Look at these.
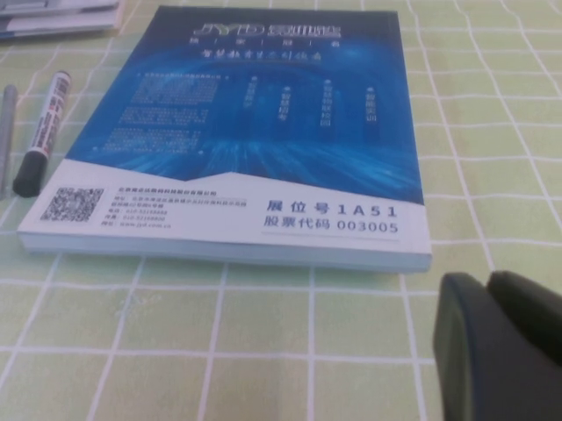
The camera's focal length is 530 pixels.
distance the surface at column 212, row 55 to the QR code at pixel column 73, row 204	180 mm
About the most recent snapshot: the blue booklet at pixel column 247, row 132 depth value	336 mm
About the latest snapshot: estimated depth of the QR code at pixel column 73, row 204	292 mm
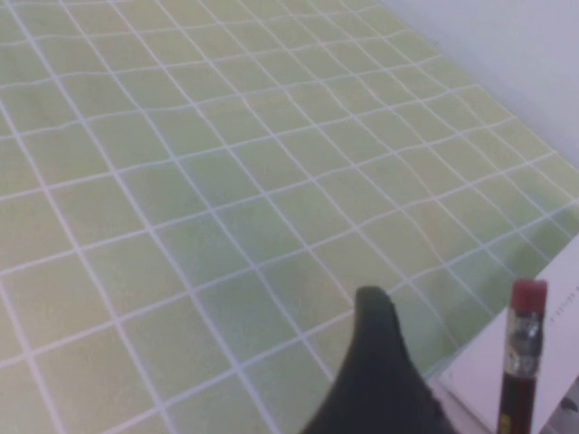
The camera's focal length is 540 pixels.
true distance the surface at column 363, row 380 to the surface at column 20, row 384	203 mm
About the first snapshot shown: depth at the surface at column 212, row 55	412 mm
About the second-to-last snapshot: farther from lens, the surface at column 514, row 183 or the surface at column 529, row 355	the surface at column 514, row 183
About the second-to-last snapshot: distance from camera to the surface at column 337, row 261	269 mm
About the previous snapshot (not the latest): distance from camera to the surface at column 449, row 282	112 mm
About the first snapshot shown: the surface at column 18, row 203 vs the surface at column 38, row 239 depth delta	60 mm
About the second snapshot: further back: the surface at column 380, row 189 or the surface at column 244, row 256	the surface at column 380, row 189
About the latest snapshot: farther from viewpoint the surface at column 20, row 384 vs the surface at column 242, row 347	the surface at column 242, row 347
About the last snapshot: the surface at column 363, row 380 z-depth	76 mm
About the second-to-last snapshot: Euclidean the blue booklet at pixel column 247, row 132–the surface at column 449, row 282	240 mm
